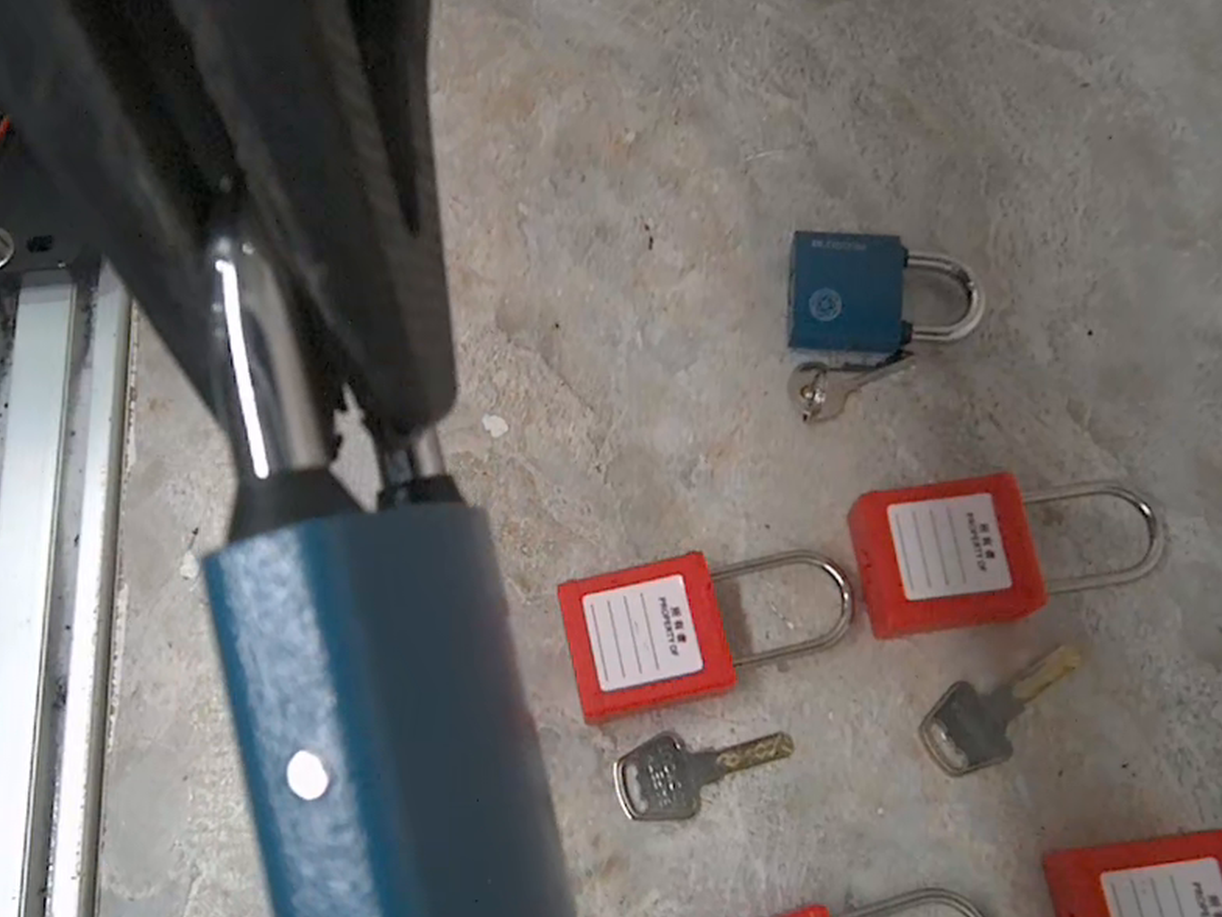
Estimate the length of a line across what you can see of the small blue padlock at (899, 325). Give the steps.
Physical span: about 6.2 cm
Endpoints: (789, 325), (976, 325)
Apparent span = 976 - 789 = 187 px
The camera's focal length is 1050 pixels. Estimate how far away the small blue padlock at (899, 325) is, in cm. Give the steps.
Distance = focal length * physical span / apparent span = 1050 * 6.2 / 187 = 34.8 cm
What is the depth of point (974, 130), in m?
0.370
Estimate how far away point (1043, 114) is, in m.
0.369
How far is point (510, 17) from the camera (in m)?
0.405
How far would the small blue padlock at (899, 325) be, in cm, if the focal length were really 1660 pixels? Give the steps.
Distance = focal length * physical span / apparent span = 1660 * 6.2 / 187 = 55.0 cm
